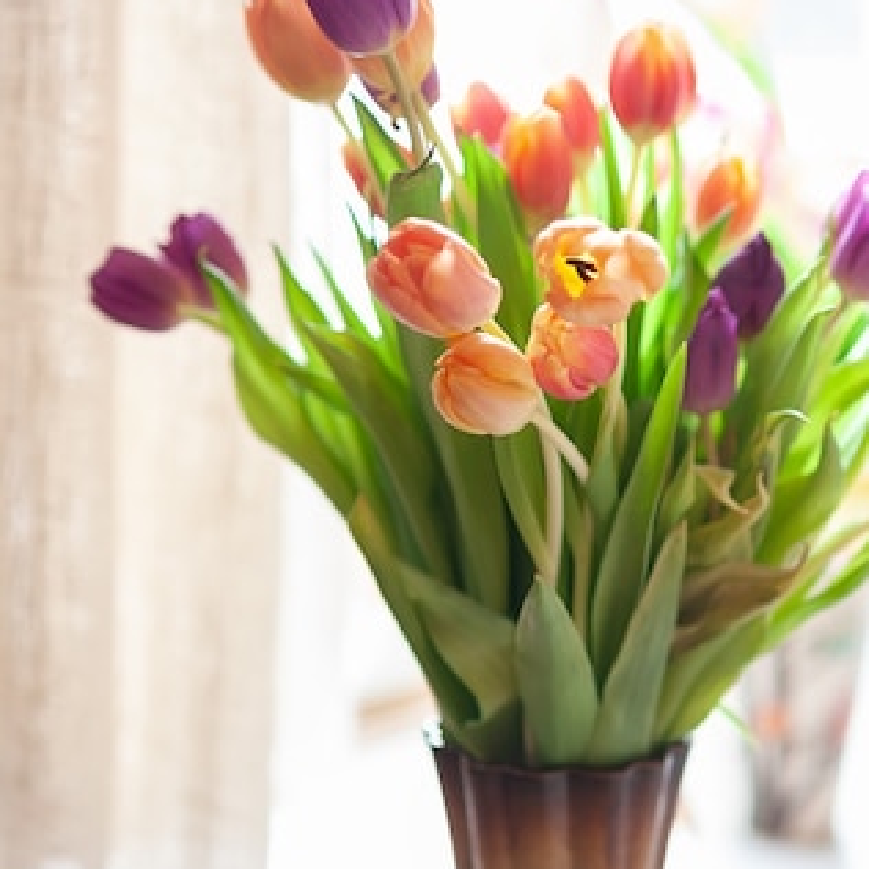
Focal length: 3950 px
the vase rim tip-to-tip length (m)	0.1
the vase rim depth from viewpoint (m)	1.6
